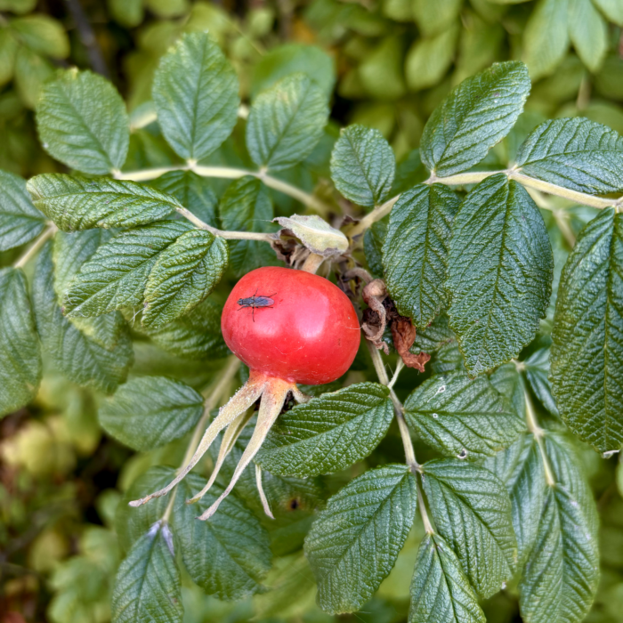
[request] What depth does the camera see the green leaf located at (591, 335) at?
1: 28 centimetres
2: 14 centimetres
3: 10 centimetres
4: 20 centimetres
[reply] 2
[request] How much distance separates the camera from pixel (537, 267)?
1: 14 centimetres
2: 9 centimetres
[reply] 1
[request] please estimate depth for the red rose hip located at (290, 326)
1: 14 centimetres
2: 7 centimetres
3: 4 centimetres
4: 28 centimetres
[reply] 1
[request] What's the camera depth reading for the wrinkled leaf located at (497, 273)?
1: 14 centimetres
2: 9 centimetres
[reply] 1
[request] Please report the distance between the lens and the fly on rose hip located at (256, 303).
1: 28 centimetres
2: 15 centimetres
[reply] 2
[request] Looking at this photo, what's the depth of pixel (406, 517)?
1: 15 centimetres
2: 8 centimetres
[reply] 1
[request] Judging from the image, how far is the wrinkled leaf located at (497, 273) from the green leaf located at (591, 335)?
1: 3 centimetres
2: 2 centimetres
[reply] 2
